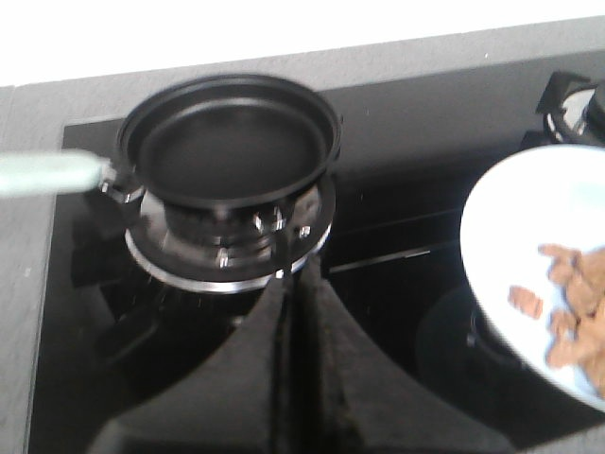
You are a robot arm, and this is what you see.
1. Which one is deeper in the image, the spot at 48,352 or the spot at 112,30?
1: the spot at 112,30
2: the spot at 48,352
1
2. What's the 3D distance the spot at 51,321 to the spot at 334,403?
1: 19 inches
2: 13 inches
2
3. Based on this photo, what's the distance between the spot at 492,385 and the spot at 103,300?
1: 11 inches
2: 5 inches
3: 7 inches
1
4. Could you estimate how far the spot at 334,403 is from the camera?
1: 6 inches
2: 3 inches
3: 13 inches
2
